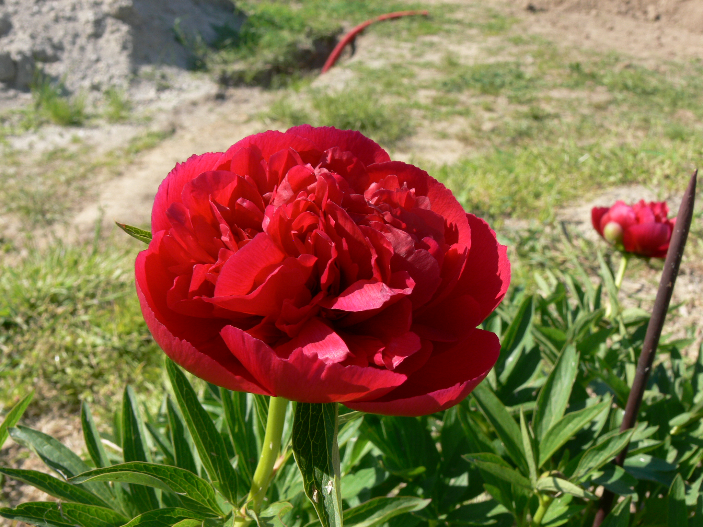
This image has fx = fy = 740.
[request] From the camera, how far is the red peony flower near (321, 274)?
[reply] 0.28 metres.
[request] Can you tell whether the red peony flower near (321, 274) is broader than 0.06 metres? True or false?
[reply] True.
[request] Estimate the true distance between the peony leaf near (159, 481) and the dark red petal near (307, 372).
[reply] 0.10 metres.
